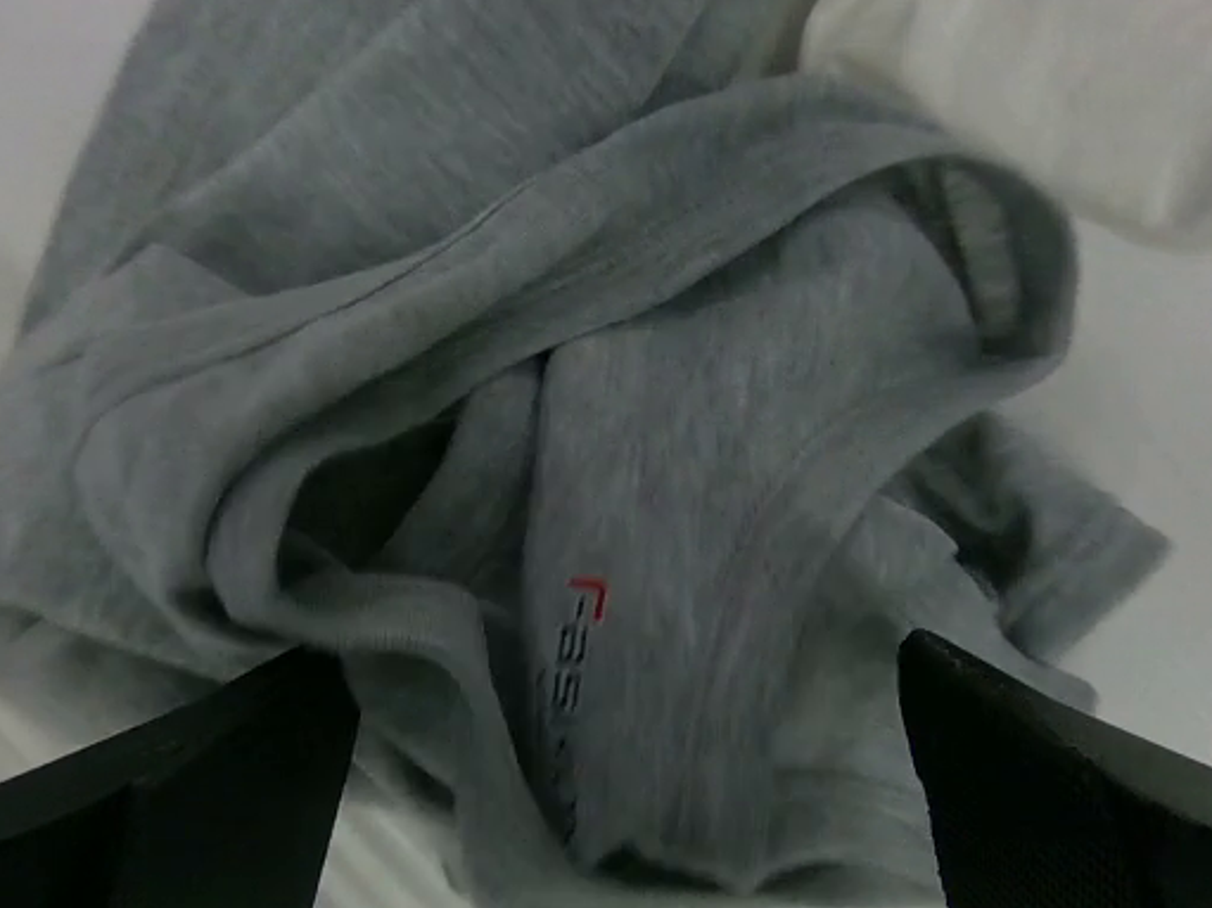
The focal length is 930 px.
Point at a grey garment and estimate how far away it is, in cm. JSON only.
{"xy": [520, 359], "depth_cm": 14.1}
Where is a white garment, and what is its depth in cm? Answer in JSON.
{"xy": [1179, 98], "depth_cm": 16.1}
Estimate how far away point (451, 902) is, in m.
0.217
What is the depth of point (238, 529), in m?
0.117
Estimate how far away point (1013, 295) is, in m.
0.163
